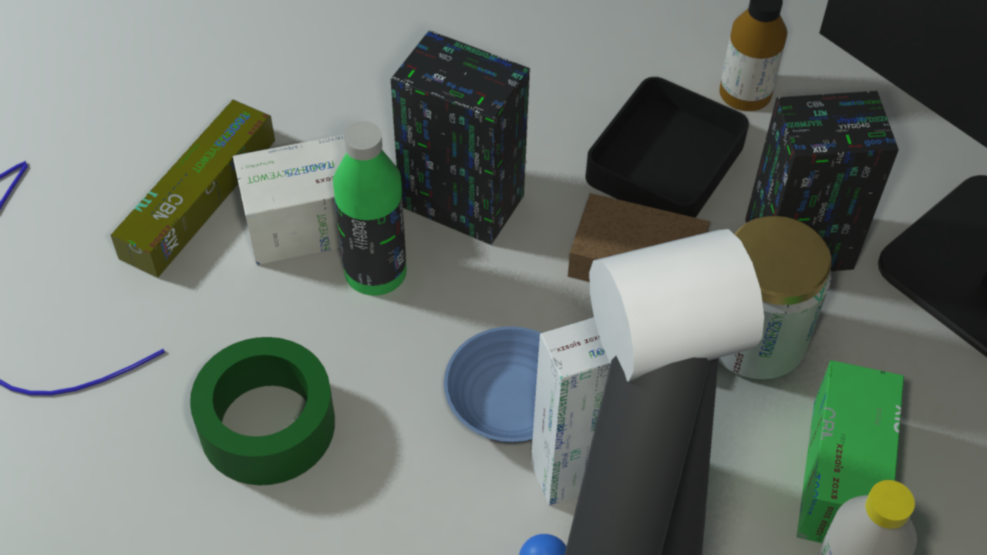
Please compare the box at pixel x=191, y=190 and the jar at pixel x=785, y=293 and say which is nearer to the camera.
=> The jar
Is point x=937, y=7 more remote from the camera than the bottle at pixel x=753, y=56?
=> No
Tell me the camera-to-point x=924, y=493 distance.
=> 1.112 m
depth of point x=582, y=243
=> 1.210 m
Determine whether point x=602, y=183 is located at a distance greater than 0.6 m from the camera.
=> Yes
